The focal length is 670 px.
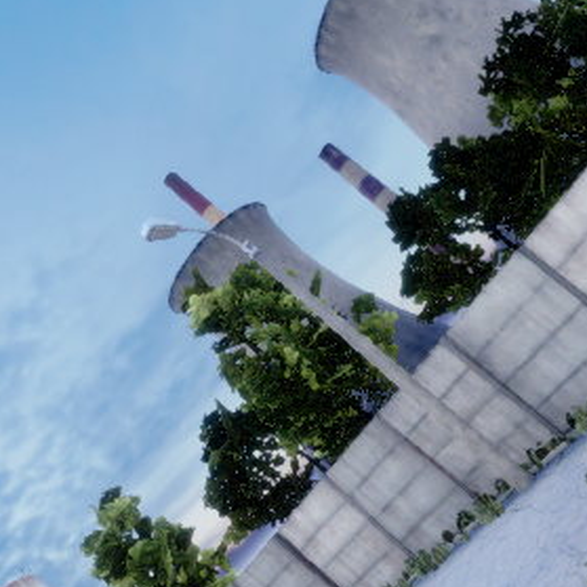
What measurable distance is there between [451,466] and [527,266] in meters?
5.63

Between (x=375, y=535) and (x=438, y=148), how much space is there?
38.9ft

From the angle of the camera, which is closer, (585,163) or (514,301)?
(514,301)

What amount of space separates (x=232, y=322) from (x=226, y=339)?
4.04ft

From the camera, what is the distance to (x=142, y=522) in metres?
28.6

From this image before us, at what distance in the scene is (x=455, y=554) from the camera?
634 inches

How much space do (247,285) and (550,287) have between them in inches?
388

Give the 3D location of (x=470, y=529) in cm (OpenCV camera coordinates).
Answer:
(453, 602, 1641)

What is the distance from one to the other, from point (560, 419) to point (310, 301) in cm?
663

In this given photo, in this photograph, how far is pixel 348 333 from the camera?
52.8ft

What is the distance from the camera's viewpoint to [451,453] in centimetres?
1694

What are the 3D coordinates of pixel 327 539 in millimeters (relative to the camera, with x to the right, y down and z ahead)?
(1073, 7456, 19688)

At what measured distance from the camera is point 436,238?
19.2m

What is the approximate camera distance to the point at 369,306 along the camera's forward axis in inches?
883

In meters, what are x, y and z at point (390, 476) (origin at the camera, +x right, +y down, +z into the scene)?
(2.73, 5.10, 18.10)

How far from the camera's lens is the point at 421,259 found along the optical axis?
61.5ft

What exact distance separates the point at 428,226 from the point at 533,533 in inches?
367

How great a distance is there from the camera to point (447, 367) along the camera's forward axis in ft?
53.5

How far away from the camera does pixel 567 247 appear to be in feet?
47.6
